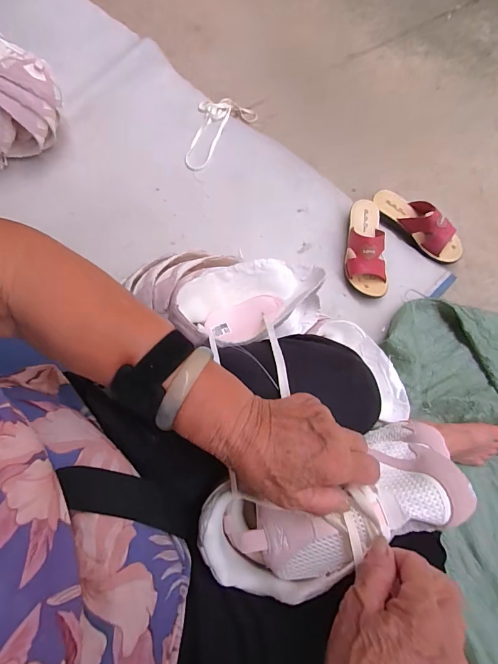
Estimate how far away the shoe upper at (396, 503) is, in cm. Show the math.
Opposite edges: (205, 563), (461, 471)
Real size parallel to the image plane ≈ 23.6 cm
Apparent size = √((461 − 205)² + (563 − 471)²) = 272 px
Focal length ≈ 370 px
Distance = focal length × real size / apparent size = 370 × 23.6 / 272 = 32.1 cm
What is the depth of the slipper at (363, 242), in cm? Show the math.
Opposite edges: (362, 199), (367, 296)
Real size parallel to the image plane ≈ 21.2 cm
Apparent size = √((367 − 362)² + (296 − 199)²) = 97 px
Distance = focal length × real size / apparent size = 370 × 21.2 / 97 = 80.9 cm
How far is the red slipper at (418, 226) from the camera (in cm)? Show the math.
Opposite edges: (380, 190), (457, 261)
Real size parallel to the image plane ≈ 23.6 cm
Apparent size = √((457 − 380)² + (261 − 190)²) = 105 px
Distance = focal length × real size / apparent size = 370 × 23.6 / 105 = 83.2 cm
